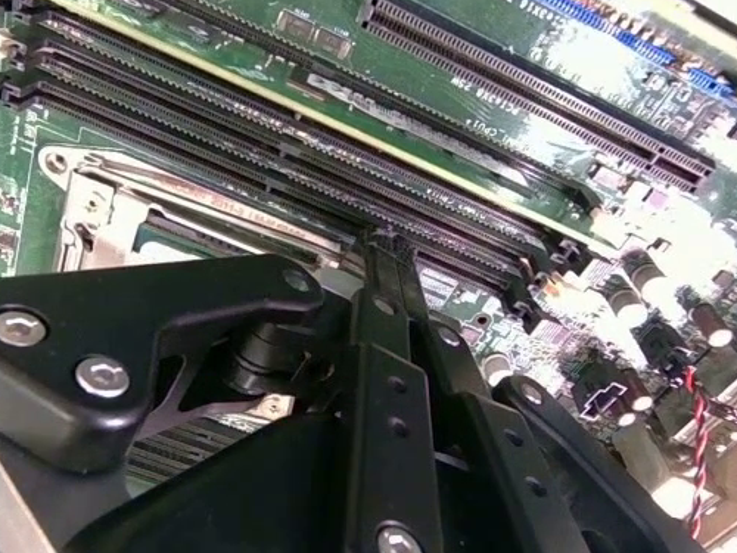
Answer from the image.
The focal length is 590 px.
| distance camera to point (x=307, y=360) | 115 mm |
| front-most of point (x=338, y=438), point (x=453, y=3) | point (x=338, y=438) |
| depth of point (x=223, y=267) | 109 mm |
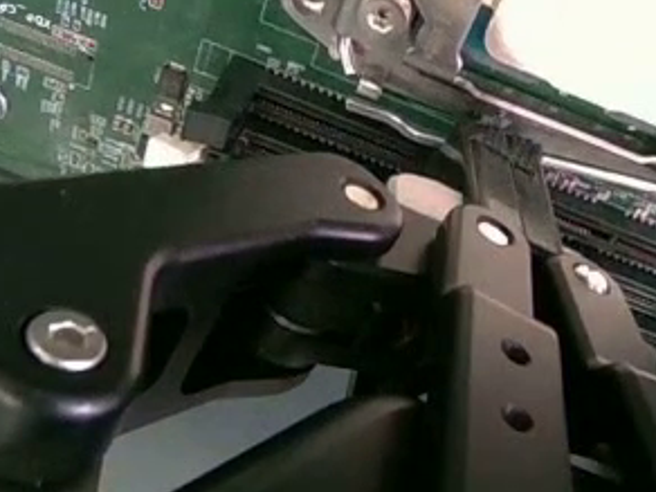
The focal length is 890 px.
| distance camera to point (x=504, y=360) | 92 mm |
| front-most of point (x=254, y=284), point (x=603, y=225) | point (x=254, y=284) |
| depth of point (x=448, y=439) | 79 mm |
